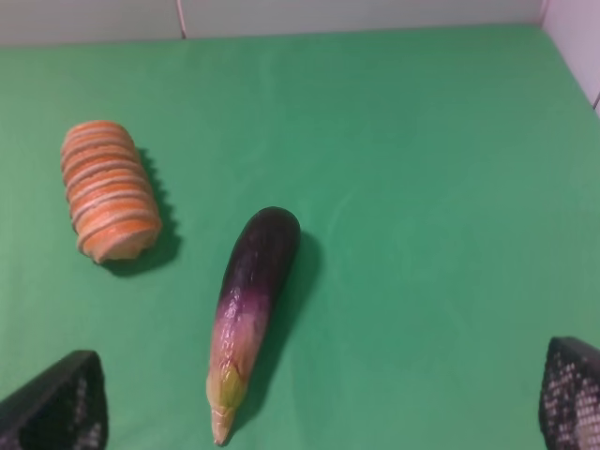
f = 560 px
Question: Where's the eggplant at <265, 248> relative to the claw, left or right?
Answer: left

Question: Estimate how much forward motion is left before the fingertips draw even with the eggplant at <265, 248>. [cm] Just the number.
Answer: 26.8

